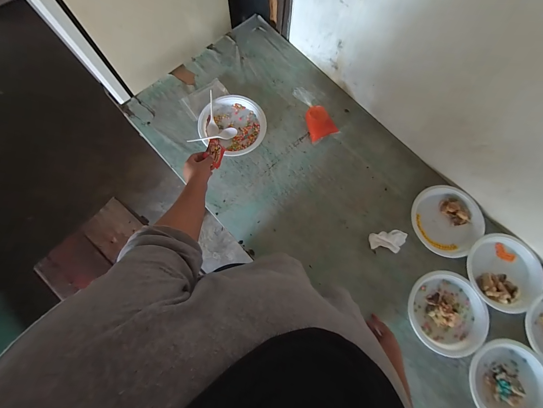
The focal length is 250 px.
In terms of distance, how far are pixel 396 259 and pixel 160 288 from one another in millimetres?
644

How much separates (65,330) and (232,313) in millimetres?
133

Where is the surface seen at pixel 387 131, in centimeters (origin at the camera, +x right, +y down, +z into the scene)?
(38.0, -23.8, 80.8)

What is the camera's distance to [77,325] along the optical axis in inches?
7.70

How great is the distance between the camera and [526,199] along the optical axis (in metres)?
0.607

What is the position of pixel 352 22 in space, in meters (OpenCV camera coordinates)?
(0.209, -0.469, 0.637)

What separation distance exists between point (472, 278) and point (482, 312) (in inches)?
3.39

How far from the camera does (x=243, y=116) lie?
80.2 centimetres

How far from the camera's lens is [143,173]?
160.7cm

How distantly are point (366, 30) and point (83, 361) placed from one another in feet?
2.638

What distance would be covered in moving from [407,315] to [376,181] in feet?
1.252

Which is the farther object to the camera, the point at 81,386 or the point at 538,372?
the point at 538,372

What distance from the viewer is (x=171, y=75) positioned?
0.829 meters

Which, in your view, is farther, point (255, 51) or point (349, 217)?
point (255, 51)

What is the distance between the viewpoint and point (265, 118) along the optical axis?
78.9 cm

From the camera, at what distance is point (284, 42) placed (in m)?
0.889

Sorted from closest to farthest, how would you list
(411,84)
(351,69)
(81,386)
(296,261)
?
(81,386) < (296,261) < (411,84) < (351,69)

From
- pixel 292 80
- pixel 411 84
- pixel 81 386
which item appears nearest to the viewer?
pixel 81 386

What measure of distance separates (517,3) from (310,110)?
1.523ft

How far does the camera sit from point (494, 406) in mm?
614

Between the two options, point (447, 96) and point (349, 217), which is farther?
point (349, 217)

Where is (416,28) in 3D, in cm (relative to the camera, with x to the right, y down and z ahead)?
(31.2, -37.9, 53.2)

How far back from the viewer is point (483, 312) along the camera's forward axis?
0.644 m
